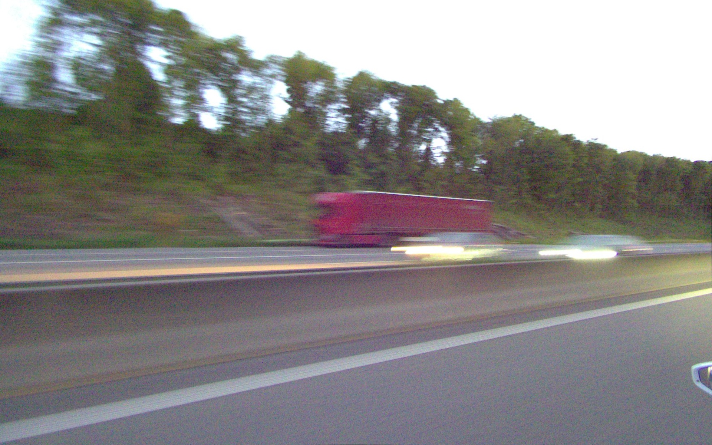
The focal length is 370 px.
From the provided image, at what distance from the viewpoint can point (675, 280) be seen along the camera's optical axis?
9.79m

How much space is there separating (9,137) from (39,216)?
1528 cm

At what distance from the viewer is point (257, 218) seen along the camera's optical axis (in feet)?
133

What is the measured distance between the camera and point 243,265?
14.4 m

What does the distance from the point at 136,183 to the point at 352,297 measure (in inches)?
1767

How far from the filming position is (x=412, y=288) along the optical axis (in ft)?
17.6

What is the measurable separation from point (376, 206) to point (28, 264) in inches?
768

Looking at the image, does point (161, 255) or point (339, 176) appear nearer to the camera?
point (161, 255)

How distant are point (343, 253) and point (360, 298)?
632 inches

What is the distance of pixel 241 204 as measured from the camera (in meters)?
43.4

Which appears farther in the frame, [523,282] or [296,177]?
[296,177]

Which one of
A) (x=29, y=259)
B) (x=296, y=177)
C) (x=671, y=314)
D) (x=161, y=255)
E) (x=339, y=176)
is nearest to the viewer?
(x=671, y=314)

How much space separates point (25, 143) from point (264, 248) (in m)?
35.5

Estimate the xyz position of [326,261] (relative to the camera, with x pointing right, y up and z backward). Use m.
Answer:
(-1.46, -1.59, -16.74)

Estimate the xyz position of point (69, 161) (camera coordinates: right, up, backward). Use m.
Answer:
(-29.78, 6.28, -37.59)

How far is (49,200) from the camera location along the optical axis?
33060 mm

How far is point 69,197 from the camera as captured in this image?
34557 millimetres

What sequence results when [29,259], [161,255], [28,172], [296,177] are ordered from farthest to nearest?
[296,177], [28,172], [161,255], [29,259]

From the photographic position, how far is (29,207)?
31397 mm

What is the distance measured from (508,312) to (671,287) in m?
6.45

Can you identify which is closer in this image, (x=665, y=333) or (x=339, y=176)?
(x=665, y=333)

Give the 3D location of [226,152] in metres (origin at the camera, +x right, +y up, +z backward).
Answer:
(-16.72, 8.75, -46.13)

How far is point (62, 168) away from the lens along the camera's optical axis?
37.9 metres
